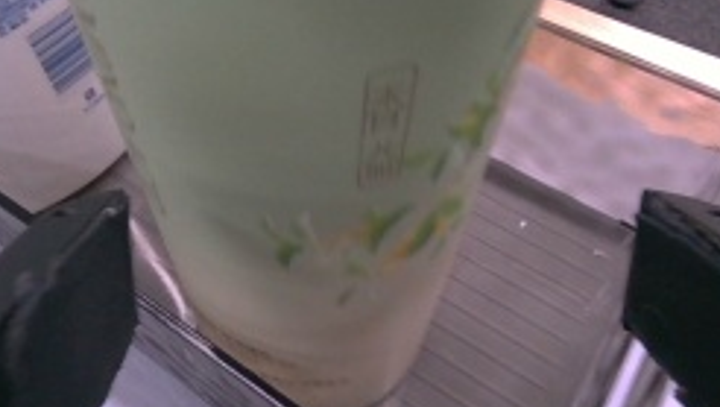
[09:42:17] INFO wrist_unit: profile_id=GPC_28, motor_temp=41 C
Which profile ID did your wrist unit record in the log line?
It recorded GPC_28.

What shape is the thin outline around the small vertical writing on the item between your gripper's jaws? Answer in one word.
Rectangle

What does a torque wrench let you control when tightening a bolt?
How much turning force is applied

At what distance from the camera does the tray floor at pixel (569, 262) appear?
It's 9.9 in away.

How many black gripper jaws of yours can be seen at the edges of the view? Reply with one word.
Two

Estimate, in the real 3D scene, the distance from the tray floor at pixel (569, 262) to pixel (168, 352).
It's about 6.0 in.

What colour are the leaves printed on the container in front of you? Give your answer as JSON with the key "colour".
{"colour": "green"}

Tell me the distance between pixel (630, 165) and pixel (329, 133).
Around 7.1 in, point to point.

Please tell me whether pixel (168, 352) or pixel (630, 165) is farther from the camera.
Farther: pixel (630, 165)

